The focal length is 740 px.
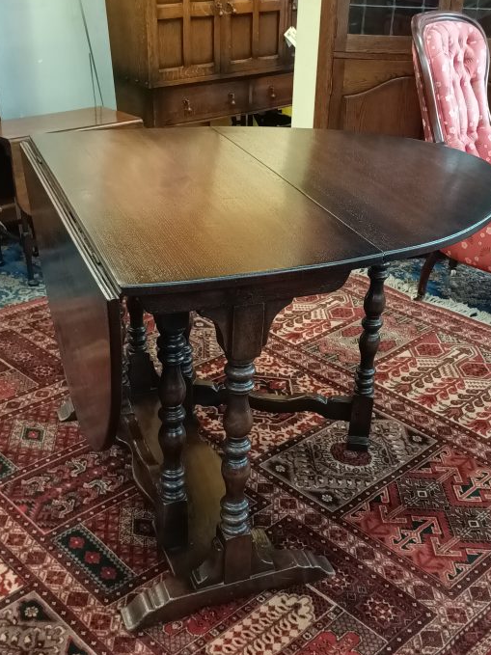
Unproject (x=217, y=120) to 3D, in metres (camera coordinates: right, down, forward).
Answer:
(-0.18, -1.30, 4.67)

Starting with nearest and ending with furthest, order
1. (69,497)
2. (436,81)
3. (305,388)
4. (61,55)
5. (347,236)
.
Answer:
(347,236)
(69,497)
(305,388)
(436,81)
(61,55)

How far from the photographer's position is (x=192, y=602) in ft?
5.19

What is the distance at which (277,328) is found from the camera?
9.35 feet

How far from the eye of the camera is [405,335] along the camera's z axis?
2821 millimetres

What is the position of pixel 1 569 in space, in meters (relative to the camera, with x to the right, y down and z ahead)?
(-0.56, 0.56, 1.70)

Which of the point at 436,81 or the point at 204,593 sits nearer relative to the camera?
the point at 204,593

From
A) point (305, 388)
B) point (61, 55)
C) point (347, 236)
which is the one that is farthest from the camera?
point (61, 55)

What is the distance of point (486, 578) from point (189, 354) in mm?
949

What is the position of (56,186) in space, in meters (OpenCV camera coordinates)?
(-0.42, -0.31, 1.65)

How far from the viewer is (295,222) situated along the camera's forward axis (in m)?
1.45

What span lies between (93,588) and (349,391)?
1.10 meters

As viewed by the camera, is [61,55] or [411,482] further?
[61,55]

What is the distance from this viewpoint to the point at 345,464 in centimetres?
209

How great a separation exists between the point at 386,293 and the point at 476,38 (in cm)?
115

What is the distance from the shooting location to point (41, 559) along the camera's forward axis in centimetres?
174

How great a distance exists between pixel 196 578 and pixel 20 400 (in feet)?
3.34

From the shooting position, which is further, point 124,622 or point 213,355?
point 213,355

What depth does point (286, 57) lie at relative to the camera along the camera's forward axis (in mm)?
4384

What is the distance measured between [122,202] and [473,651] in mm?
1188

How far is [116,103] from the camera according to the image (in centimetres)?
399

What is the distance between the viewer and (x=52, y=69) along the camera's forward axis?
361 centimetres

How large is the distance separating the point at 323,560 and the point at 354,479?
1.20 ft
